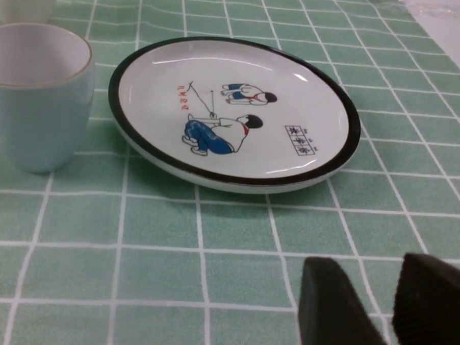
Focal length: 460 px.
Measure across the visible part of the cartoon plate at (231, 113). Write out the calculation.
Actual size ≈ 18.4 cm
Edge pixels: (108, 90), (359, 140)
Apparent size = √((359 − 108)² + (140 − 90)²) = 256 px
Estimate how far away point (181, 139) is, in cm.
33.5
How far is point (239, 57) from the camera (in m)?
0.42
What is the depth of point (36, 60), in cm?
29.9
